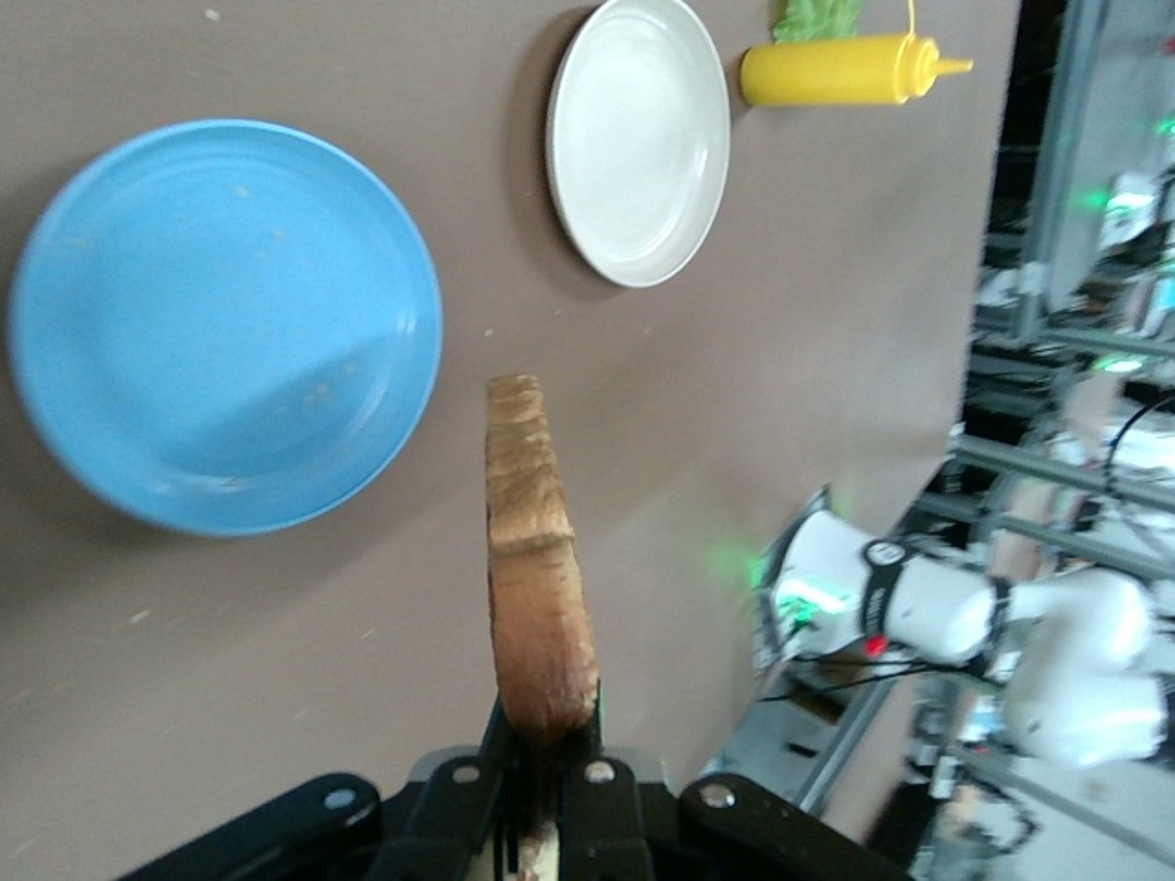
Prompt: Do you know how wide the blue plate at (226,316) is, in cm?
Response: About 20.1 cm across.

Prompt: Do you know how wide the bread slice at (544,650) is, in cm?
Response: About 1.7 cm across.

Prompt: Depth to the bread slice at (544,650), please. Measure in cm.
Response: Close to 13.2 cm.

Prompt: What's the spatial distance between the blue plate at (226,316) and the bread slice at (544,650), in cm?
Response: I get 29.2 cm.

